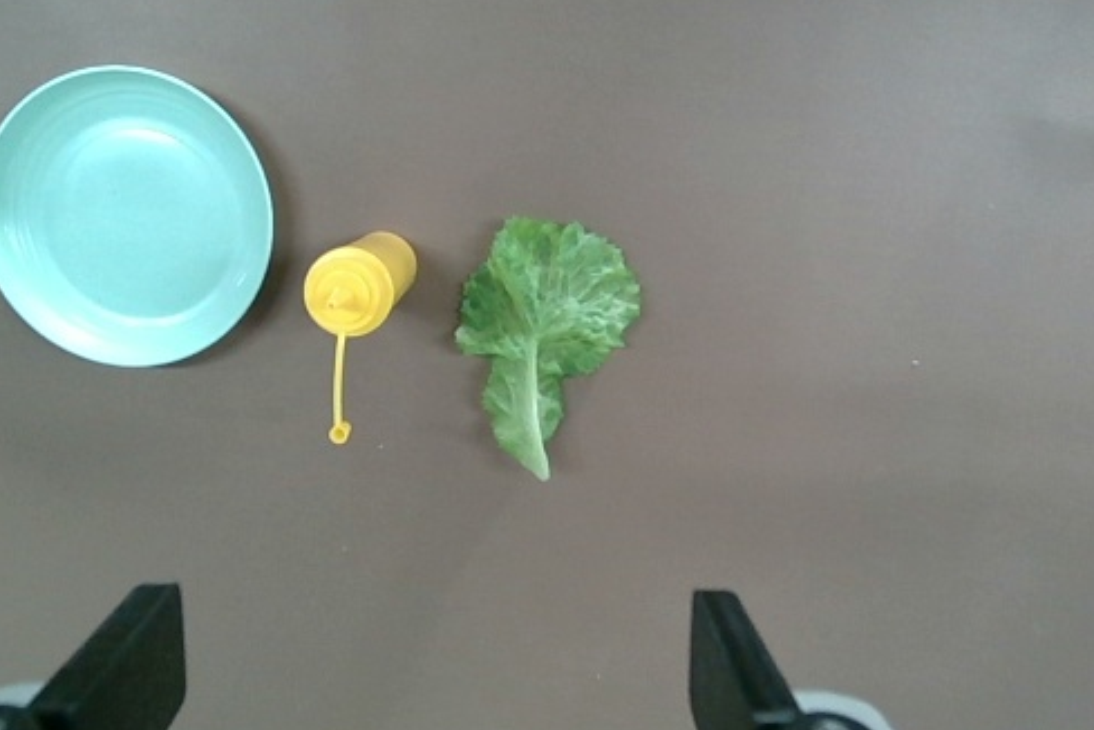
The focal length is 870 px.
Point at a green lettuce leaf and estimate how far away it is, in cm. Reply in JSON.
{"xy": [553, 296], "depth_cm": 58.2}
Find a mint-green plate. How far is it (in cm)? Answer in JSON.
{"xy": [121, 200], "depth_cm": 59.2}
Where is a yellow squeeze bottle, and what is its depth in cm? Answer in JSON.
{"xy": [354, 285], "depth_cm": 45.0}
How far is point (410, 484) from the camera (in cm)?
62.4
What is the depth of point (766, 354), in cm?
60.4
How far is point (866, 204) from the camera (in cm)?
58.7
